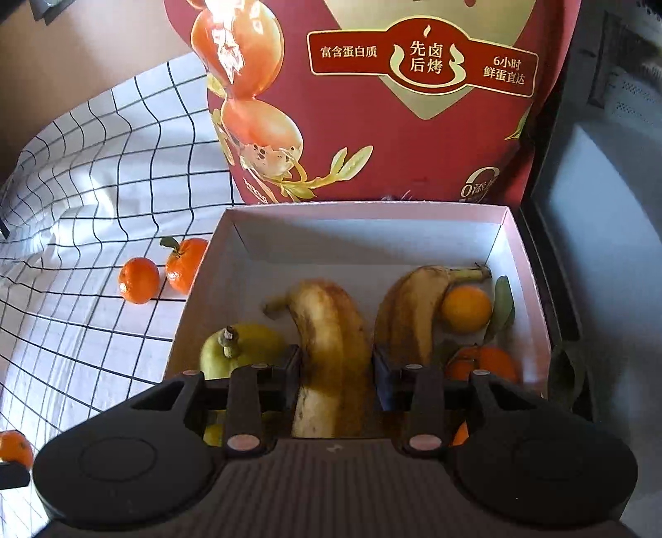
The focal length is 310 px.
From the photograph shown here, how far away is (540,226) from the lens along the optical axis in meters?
0.20

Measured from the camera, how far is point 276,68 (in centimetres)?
14.0

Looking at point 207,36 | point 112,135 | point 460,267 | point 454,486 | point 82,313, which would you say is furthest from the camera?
point 112,135

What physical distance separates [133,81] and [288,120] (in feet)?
0.76

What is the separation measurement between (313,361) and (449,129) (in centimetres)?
13.3

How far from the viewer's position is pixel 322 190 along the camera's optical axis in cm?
20.1

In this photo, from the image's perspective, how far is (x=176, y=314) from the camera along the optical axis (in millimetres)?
240

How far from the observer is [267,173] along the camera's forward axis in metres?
0.21

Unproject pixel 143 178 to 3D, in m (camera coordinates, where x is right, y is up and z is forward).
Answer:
(-0.209, 0.110, 0.279)

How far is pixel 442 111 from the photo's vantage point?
13.5cm

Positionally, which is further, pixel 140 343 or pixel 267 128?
pixel 140 343

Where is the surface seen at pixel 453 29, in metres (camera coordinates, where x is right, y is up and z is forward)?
(0.054, 0.114, 0.098)

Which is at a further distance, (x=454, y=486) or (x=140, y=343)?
(x=140, y=343)

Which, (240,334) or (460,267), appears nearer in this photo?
(240,334)

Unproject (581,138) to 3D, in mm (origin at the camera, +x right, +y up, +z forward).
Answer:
(160, 92, 137)

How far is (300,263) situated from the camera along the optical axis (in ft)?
0.77

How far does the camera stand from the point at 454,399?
0.08 metres

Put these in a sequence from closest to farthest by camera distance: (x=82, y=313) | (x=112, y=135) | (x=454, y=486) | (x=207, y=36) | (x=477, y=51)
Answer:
(x=454, y=486)
(x=477, y=51)
(x=207, y=36)
(x=82, y=313)
(x=112, y=135)

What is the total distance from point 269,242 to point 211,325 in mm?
74

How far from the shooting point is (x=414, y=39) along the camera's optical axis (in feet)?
0.35

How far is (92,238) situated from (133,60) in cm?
21.9

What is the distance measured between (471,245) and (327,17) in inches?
6.66

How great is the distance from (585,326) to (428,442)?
16.1cm
